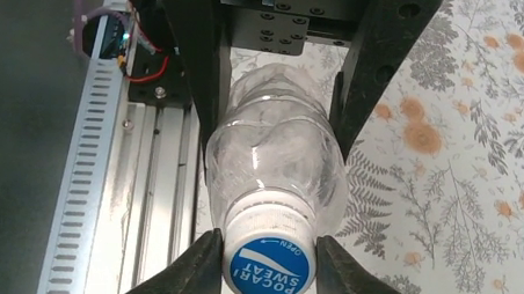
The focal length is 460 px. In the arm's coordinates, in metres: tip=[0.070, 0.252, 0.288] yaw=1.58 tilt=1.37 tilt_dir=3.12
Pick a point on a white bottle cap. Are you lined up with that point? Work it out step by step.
White bottle cap: pixel (269, 233)
Where the gripper would land if lowered vertically: (268, 244)
Gap right in the image: about -0.002 m
Gap up in the image: about -0.002 m
Image right, in the arm's axes = (cos(yaw), sin(yaw)) = (cos(1.58), sin(1.58)) = (-0.009, 1.000)
Image up, in the arm's axes = (-sin(yaw), cos(yaw)) = (-1.000, -0.009)
Move = gap right * image right + gap up * image up = -0.002 * (-0.009, 1.000) + (-0.002) * (-1.000, -0.009) = (0.002, -0.002) m
Target = tip + move = (0.070, 0.252) + (0.002, -0.002) = (0.072, 0.250) m
Distance to move = sqrt(0.002^2 + (-0.002)^2) = 0.003 m
Lined up (within 0.02 m)? 0.003 < 0.02, so yes
